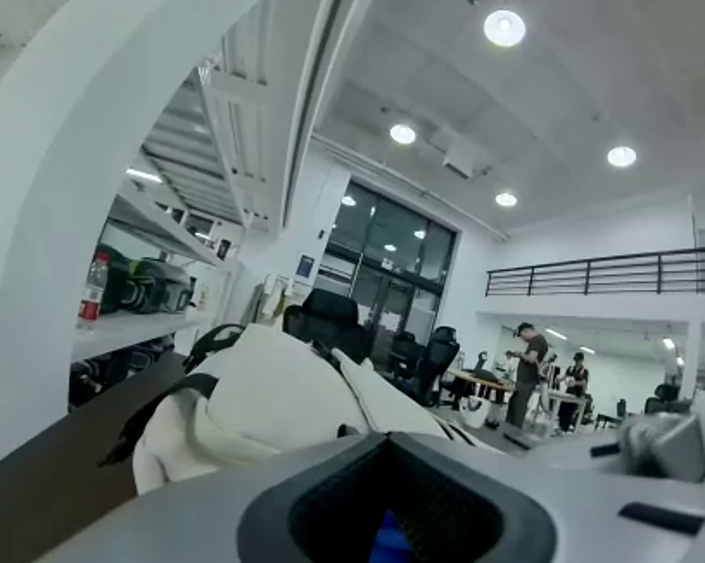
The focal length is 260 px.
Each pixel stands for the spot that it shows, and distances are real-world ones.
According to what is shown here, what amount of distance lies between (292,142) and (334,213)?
12.178 ft

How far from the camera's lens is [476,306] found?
22.786 ft

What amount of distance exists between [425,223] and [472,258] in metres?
1.702

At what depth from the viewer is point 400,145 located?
20.257 feet

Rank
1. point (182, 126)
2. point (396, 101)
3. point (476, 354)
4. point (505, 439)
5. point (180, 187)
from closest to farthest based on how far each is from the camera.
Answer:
point (505, 439) → point (182, 126) → point (180, 187) → point (396, 101) → point (476, 354)

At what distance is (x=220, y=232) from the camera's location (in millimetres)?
5434

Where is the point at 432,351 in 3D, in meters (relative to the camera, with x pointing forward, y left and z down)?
(2.336, -0.761, 0.666)

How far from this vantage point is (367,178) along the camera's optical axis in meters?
6.349

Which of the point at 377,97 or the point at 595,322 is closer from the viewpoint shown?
the point at 595,322

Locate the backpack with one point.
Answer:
(272, 391)

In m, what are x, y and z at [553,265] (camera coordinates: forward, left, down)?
(5.182, -4.787, -0.488)

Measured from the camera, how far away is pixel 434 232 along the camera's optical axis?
23.723 ft

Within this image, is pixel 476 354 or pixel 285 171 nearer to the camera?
pixel 285 171

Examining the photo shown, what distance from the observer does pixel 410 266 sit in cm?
690.2

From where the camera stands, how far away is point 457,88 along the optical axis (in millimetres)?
4368

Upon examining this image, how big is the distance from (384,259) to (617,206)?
5852 millimetres

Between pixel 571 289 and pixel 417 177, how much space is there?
4.724 m

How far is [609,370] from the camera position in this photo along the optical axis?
4.562 metres
